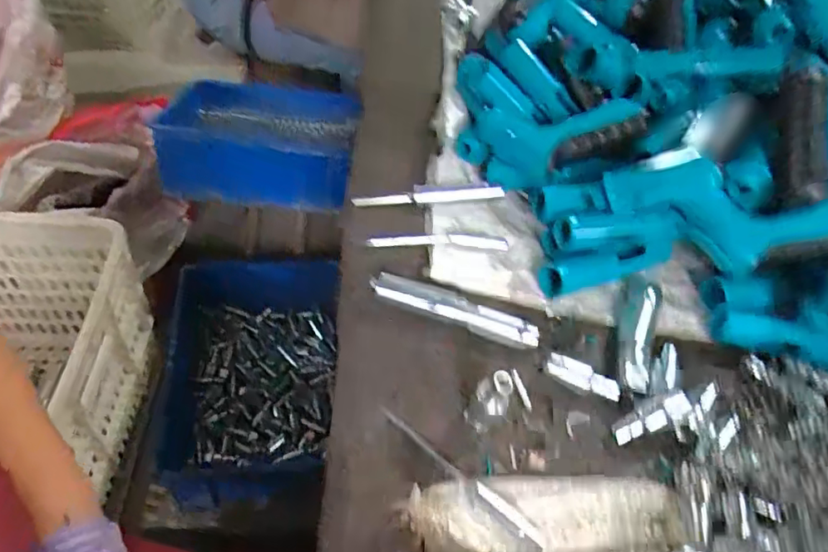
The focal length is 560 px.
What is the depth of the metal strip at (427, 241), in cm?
48.6
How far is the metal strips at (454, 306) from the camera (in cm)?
42.7
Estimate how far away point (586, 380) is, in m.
0.392
